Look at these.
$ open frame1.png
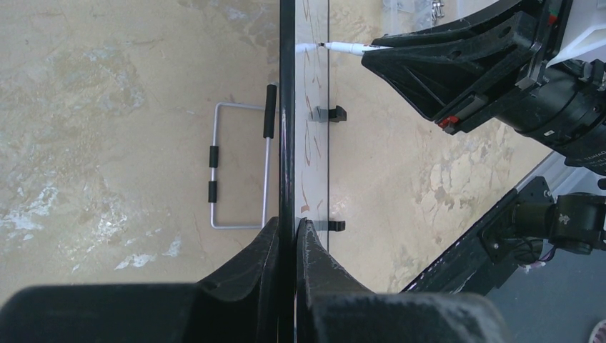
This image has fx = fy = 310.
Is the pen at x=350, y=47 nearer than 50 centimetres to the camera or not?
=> Yes
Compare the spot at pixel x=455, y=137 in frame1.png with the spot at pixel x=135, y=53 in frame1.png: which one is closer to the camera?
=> The spot at pixel x=135, y=53 in frame1.png
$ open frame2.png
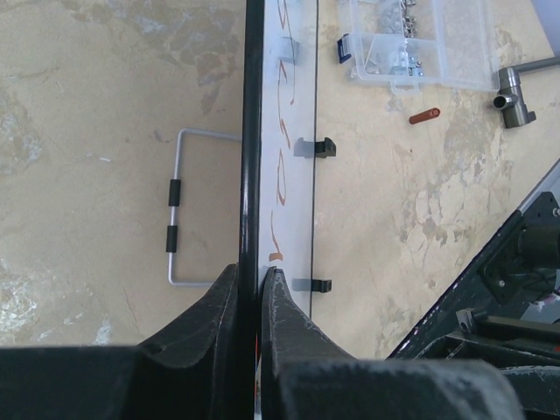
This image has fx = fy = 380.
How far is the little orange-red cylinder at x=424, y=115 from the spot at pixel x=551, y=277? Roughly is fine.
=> About 34 centimetres
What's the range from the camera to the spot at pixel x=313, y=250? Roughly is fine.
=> About 43 centimetres
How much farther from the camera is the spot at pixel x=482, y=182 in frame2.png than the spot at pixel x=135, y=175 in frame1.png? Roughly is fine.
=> 21 centimetres
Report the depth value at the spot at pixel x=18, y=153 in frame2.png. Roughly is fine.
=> About 31 centimetres
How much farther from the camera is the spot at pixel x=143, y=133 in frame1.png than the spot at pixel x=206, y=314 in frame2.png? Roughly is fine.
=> 25 centimetres
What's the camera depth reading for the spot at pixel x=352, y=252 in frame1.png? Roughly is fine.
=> About 45 centimetres
